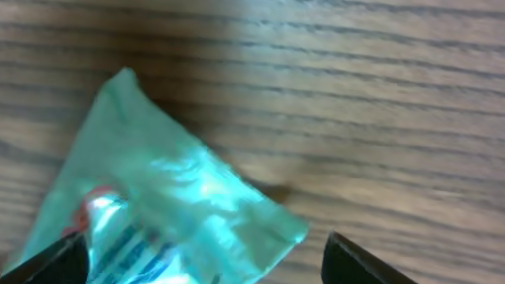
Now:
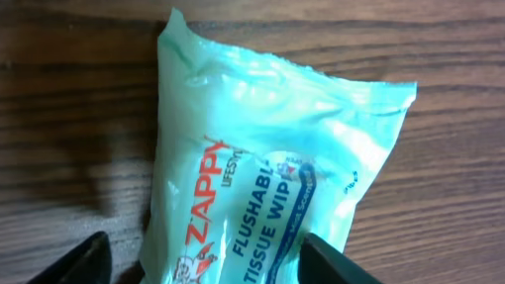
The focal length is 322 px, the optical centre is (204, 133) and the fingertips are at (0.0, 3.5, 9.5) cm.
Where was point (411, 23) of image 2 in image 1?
[442, 224]
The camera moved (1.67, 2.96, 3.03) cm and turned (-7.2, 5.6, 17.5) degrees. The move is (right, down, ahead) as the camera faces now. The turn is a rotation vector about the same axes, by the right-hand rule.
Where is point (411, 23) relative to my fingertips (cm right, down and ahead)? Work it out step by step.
Same point in image 1: (442, 224)
Lens distortion: small
With the camera's turn undone = (442, 224) rotated by (7.2, -5.6, -17.5) degrees = (403, 113)
Parallax in y = 113 - 23 = 90 px
Pixels from centre = 113 - 133 = -20 px
Depth = (focal length · move down - pixels from centre · move ahead) / parallax = (322 · 2.96 - (-20) · 3.03) / 90 = (953.12 - (-60.6)) / 90 = 1013.72 / 90 = 11.3 cm
Right of the camera = (x - centre x) · depth / focal length = (411 - 204) · 11.3 / 322 = 7.3 cm
Down from the camera = (y - centre y) · depth / focal length = (23 - 133) · 11.3 / 322 = -3.9 cm
Offset = (right, down, depth) - fingertips = (7.3, -3.9, 11.3) - (0.0, 3.5, 9.5) = (7.3, -7.4, 1.8) cm
Between the fingers? no
